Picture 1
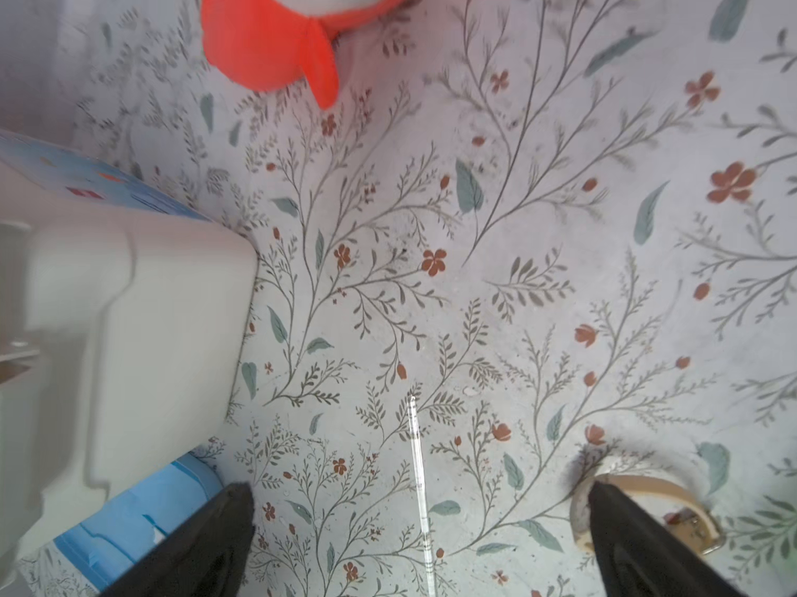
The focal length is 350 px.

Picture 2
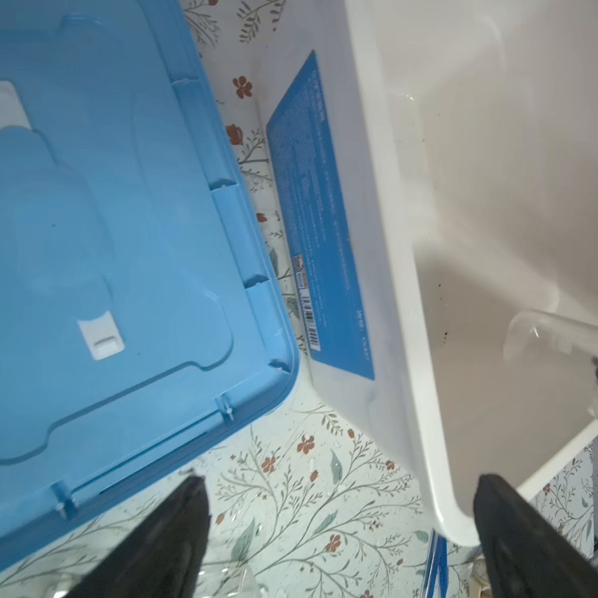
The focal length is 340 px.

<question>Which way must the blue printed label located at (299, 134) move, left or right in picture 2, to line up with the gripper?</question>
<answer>right</answer>
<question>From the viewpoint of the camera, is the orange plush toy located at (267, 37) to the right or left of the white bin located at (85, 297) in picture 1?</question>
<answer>right</answer>
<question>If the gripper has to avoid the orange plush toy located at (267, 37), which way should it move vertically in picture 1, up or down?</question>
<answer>down</answer>
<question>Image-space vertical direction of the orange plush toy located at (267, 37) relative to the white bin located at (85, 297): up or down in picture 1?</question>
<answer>up</answer>
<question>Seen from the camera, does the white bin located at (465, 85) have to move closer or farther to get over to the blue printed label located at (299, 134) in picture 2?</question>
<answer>closer</answer>
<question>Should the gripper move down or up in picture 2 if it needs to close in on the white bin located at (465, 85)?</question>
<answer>up</answer>
